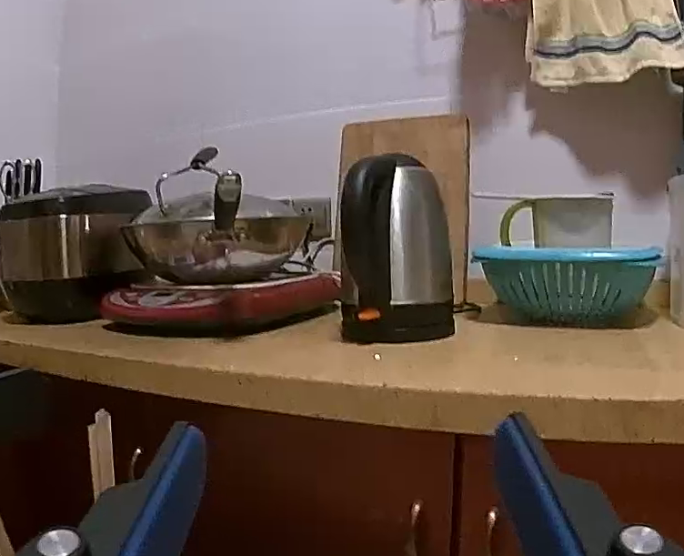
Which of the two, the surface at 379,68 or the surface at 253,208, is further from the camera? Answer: the surface at 379,68
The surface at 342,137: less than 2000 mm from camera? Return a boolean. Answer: true
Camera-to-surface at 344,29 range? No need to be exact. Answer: 1095 mm
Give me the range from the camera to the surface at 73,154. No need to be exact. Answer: 1445 mm
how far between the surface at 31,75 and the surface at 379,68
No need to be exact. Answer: 1052 mm
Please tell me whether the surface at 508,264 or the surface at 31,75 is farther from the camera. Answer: the surface at 31,75
